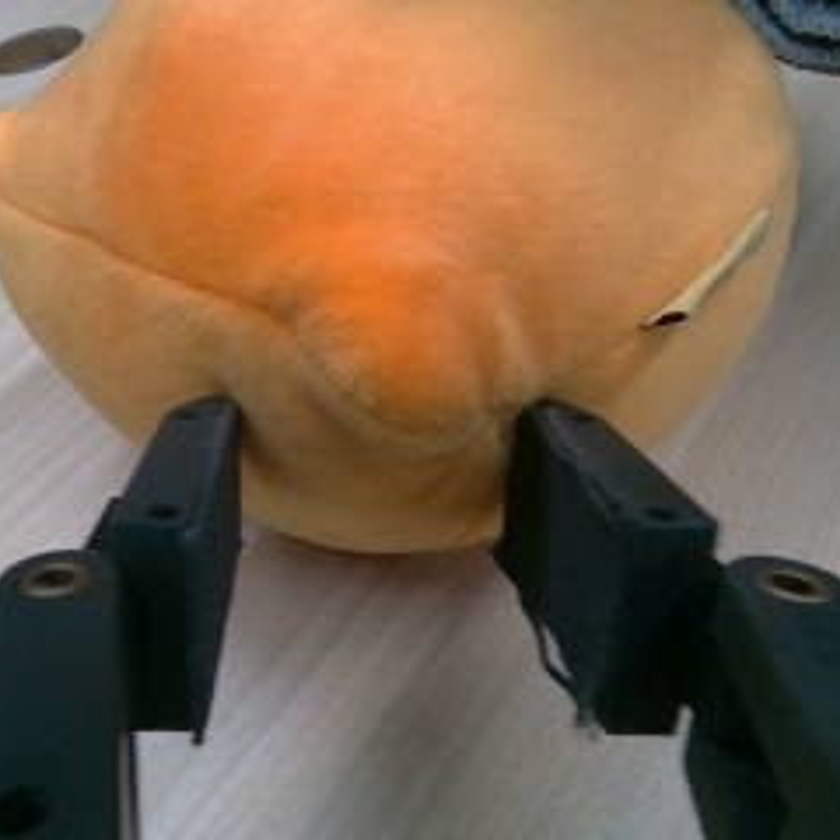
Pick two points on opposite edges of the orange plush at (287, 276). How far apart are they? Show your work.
True size: about 12.8 cm
Opposite edges: (1, 276), (775, 276)
Size in the image = 775 - 1 = 774 px
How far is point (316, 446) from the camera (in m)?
0.097
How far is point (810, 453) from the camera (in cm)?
15.6
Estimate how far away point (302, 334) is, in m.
0.106
